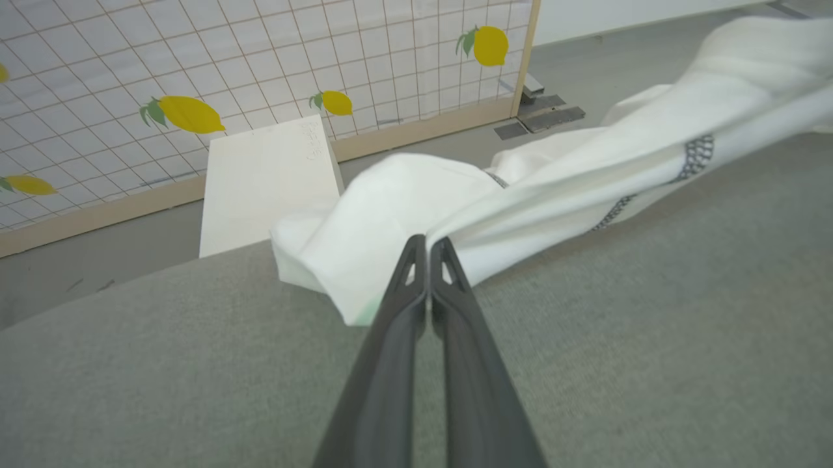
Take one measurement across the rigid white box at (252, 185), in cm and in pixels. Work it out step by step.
True span ≈ 22.9 cm
Edge pixels: (205, 199), (336, 162)
Span in pixels = sqrt((336 - 205)^2 + (199 - 162)^2) = 136 px
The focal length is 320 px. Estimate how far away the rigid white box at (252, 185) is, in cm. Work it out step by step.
Depth = focal length * true span / span in pixels = 320 * 22.9 / 136 = 53.9 cm
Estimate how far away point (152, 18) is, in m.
0.437
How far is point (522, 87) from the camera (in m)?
0.759
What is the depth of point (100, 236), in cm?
67.0
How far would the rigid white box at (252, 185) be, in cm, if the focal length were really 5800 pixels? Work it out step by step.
Depth = focal length * true span / span in pixels = 5800 * 22.9 / 136 = 976.6 cm
